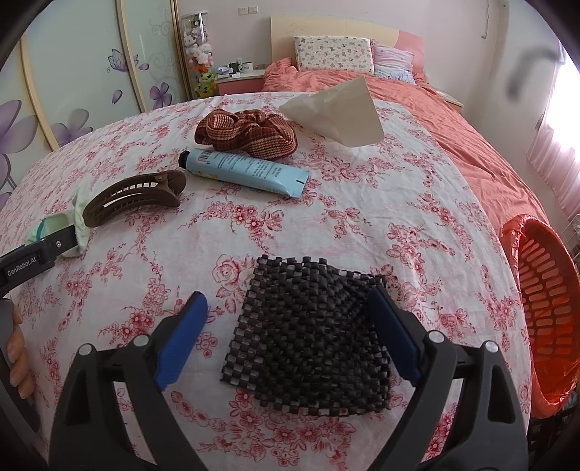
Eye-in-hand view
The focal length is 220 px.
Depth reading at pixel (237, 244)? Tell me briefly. The z-distance from the camera to pixel (237, 244) is 143 millimetres.
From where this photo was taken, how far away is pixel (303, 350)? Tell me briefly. Judging by eye, pixel (303, 350) is 98 millimetres from the camera.
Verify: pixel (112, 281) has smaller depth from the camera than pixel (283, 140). yes
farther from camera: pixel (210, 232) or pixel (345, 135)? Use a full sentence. Looking at pixel (210, 232) and pixel (345, 135), the one further back is pixel (345, 135).
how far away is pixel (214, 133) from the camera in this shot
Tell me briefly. Pixel (214, 133) sits 168 millimetres from the camera.
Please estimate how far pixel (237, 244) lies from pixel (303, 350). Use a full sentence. Taking depth into account, pixel (237, 244) and pixel (303, 350) are 79 millimetres apart.
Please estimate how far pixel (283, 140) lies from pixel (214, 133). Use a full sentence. The direct distance between pixel (283, 140) and pixel (214, 133) works out to 60 millimetres.
